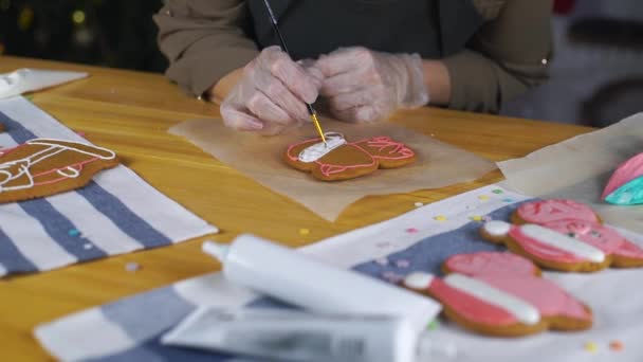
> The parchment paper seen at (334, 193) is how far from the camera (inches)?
39.5in
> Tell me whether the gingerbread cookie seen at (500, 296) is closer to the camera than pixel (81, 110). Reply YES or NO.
YES
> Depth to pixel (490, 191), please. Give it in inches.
40.1in
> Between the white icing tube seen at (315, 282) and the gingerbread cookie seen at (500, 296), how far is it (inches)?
4.9in
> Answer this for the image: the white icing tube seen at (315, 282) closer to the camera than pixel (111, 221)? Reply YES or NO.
YES
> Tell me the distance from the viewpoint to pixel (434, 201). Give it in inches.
39.0in
